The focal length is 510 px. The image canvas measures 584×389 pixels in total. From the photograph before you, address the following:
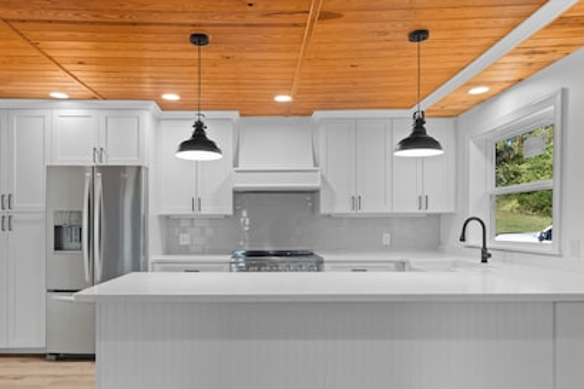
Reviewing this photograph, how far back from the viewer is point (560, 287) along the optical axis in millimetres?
2487

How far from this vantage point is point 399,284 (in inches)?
100

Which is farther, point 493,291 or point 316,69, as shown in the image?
point 316,69

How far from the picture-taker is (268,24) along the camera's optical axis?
2.83m

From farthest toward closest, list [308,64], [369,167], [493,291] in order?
[369,167]
[308,64]
[493,291]

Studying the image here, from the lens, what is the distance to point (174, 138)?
488 cm

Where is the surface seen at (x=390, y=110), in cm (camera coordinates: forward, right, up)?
(506, 93, 79)

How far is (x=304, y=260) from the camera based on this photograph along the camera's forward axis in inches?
176

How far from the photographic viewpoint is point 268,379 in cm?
245

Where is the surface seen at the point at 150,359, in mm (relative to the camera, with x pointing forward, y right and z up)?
(2403, -698, -813)

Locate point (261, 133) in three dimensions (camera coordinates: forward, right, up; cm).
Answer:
(520, -32, 61)

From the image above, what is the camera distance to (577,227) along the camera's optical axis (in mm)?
3223

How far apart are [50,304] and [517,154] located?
407 cm

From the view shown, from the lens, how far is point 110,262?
13.9ft

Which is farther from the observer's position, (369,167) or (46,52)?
(369,167)

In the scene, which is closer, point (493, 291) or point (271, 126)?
point (493, 291)

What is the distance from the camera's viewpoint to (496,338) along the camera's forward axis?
254 cm

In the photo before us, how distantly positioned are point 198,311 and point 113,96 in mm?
2617

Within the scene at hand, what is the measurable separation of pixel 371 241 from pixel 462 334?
2827 mm

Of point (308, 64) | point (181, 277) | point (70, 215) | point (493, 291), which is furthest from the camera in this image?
point (70, 215)

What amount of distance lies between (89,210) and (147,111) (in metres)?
1.02

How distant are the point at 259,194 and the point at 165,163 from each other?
1026 mm

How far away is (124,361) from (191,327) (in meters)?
0.37
